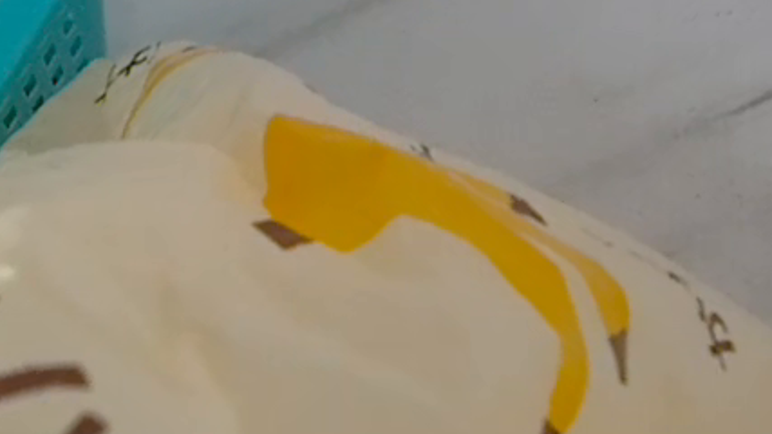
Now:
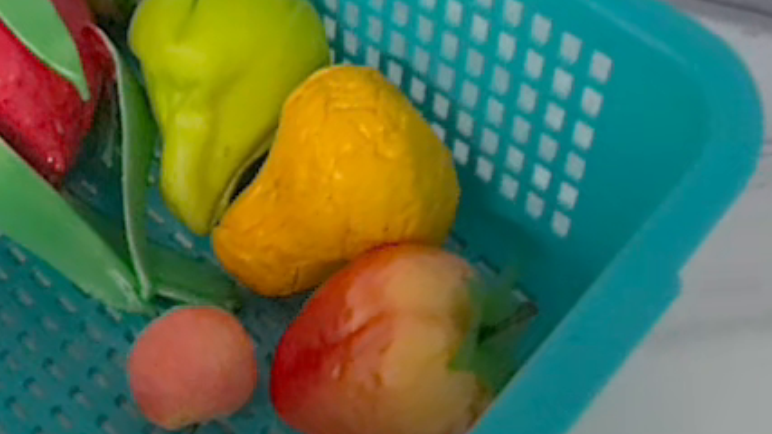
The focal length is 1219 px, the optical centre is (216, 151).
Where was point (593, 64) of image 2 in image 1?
out of view
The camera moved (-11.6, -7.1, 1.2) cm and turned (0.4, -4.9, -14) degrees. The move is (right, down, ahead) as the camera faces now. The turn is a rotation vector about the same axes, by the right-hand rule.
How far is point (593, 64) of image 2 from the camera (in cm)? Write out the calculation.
In image 1: out of view, so can't triangulate
Depth by eye: about 35.3 cm
